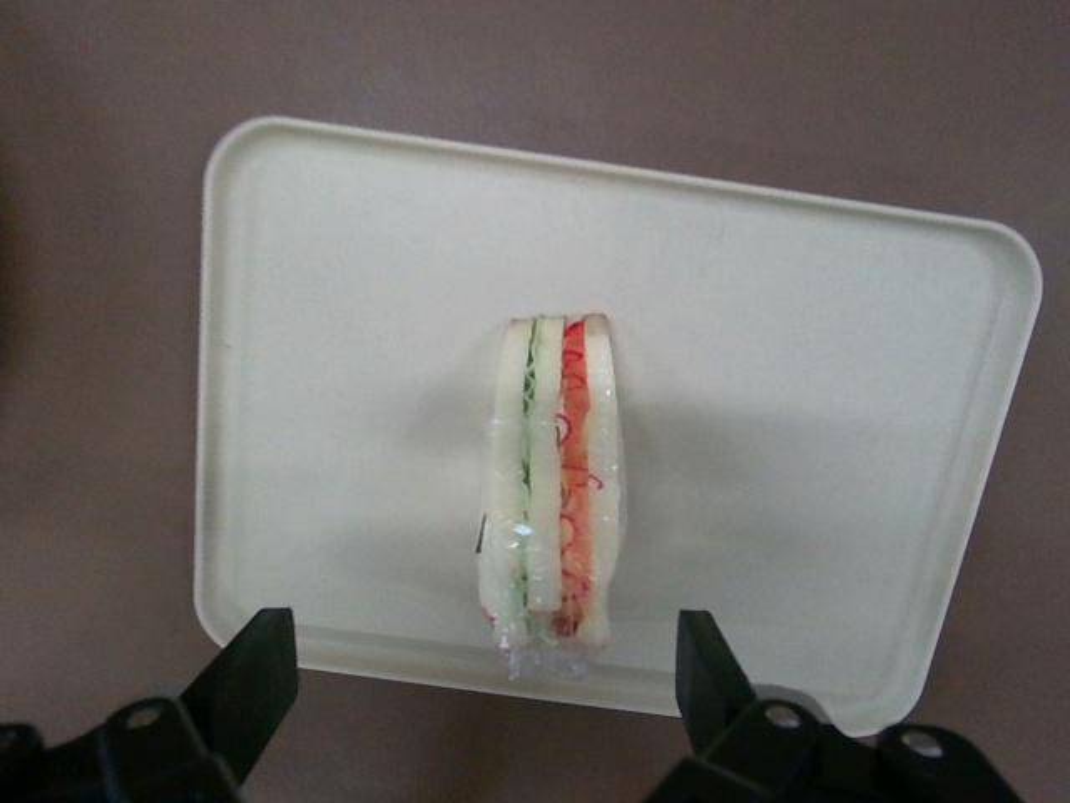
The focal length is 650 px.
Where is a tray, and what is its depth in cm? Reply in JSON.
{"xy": [820, 350], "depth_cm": 30.4}
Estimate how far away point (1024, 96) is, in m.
0.28
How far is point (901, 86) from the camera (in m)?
0.28
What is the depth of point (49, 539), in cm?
33.3
